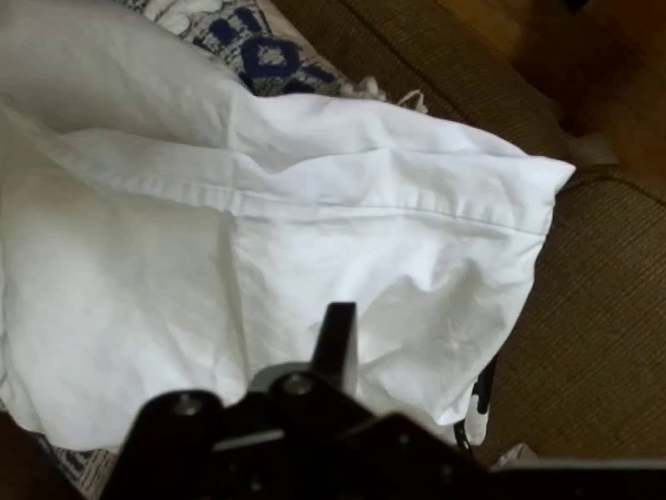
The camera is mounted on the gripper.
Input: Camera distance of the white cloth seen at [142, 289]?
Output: Estimated at 36.1 centimetres.
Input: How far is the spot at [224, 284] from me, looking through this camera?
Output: Around 33.3 centimetres.
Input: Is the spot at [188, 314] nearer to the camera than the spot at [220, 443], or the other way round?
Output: The spot at [220, 443], by the look of it.
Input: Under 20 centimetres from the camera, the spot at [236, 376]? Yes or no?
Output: No
